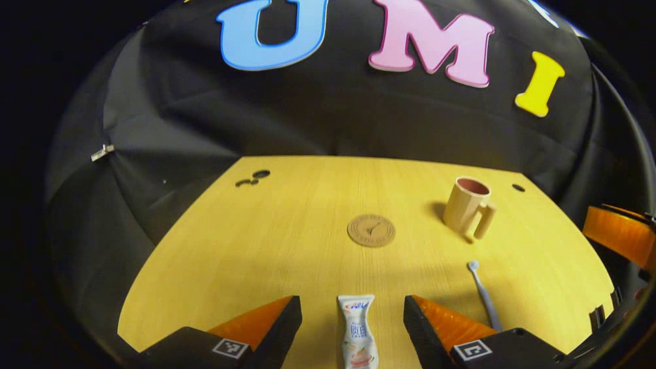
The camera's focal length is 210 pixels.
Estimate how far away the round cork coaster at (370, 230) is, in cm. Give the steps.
Actual span ≈ 9.3 cm
Edge pixels: (347, 230), (395, 230)
Span in the image = 395 - 347 = 48 px
Depth = focal length * actual span / span in the image = 210 * 9.3 / 48 = 40.7 cm
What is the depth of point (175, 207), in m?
0.540
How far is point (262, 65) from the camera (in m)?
0.389
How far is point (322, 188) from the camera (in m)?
0.525
